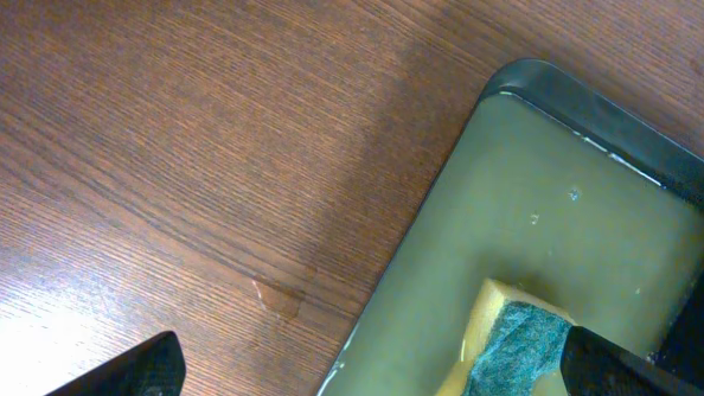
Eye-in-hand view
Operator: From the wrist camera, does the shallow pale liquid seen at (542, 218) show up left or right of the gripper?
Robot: It's right for the shallow pale liquid seen at (542, 218).
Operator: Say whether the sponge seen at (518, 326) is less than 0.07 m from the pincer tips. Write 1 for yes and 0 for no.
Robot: 0
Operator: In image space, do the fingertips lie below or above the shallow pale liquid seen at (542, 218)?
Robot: In the image, the fingertips are below the shallow pale liquid seen at (542, 218).
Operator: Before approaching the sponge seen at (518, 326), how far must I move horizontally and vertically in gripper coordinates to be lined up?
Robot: The in-plane displacement from the gripper axis to the sponge seen at (518, 326) amounts to 76 mm right and 71 mm down.
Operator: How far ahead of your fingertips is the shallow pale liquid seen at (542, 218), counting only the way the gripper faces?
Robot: About 134 mm.
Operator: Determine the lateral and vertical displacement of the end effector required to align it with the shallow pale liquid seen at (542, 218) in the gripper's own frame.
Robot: The alignment correction needed for the shallow pale liquid seen at (542, 218) in the gripper's own frame is 100 mm right and 31 mm down.
